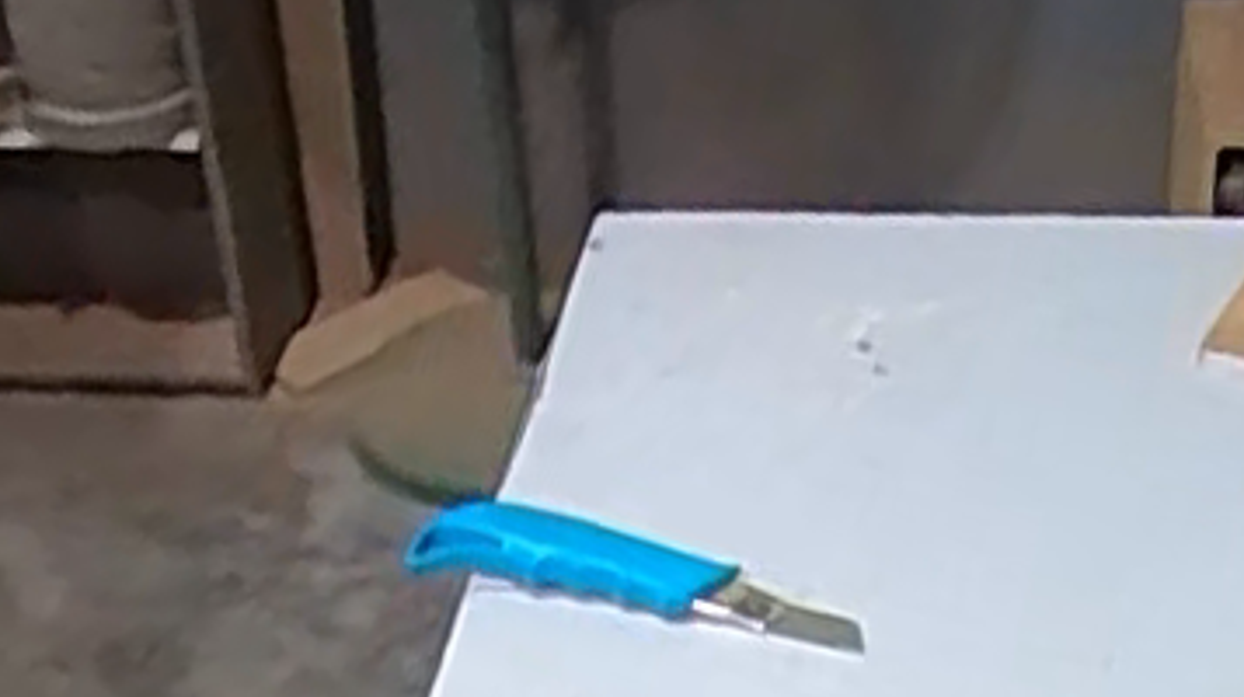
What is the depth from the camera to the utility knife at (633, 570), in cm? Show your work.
Edges: (411, 538), (858, 624)
Physical size parallel to the image plane ~ 18.3 cm
Apparent size = sqrt((858 - 411)**2 + (624 - 538)**2) = 455 px
Focal length ~ 2000 px
Depth = focal length * physical size / apparent size = 2000 * 18.3 / 455 = 80.4 cm
